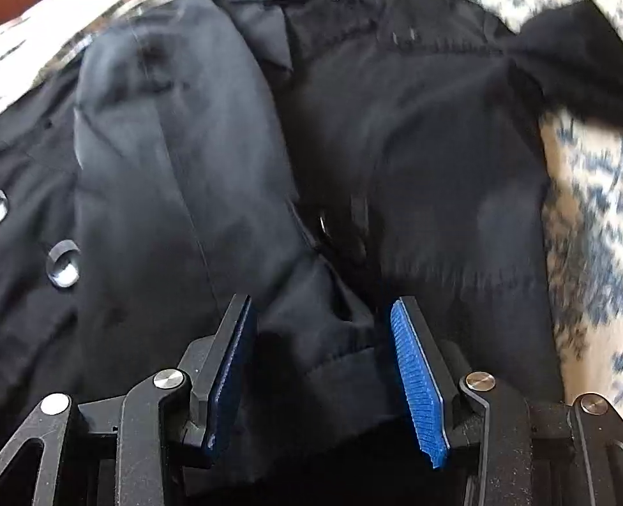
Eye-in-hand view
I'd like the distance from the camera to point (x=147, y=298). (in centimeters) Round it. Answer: 14 centimeters
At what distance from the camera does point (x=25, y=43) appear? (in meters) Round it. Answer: 0.45 meters
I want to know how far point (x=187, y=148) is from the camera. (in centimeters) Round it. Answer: 21 centimeters
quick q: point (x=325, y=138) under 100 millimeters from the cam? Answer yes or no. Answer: no
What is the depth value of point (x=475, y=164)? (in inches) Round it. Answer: 8 inches
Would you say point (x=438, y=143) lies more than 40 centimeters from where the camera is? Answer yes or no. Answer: no
